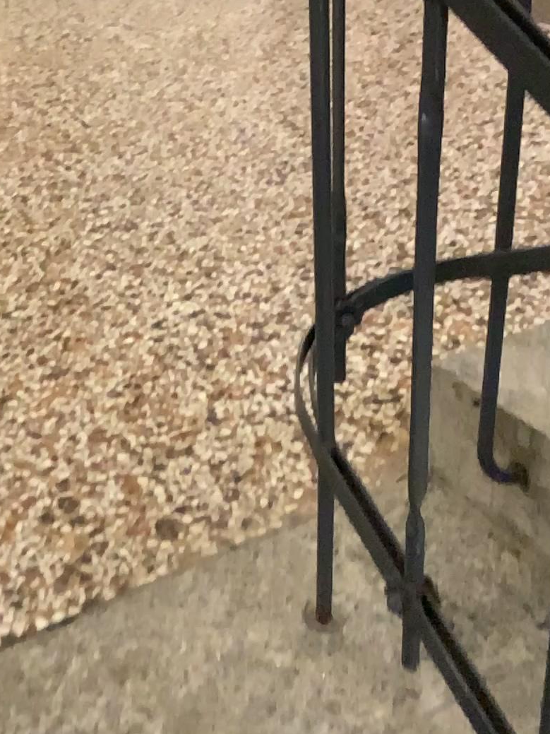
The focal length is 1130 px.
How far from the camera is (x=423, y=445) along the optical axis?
1.03 m

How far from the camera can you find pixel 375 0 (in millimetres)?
3672

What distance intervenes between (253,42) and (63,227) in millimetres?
1311

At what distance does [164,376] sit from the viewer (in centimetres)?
164

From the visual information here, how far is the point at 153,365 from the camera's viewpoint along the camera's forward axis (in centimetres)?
167

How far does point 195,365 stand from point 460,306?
1.29 ft

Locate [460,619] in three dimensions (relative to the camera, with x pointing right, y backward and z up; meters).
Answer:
(0.19, -1.20, -0.26)

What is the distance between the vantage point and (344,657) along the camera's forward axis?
1.16 m

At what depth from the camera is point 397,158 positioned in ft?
7.86

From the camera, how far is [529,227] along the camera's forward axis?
158cm

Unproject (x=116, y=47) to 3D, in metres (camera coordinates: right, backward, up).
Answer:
(-0.46, -3.20, 0.92)

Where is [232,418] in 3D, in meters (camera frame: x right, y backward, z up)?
(-0.06, -1.56, -0.07)

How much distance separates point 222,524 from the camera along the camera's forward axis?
1.36 meters

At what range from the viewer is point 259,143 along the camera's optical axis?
8.11ft

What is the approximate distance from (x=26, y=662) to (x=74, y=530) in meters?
0.22
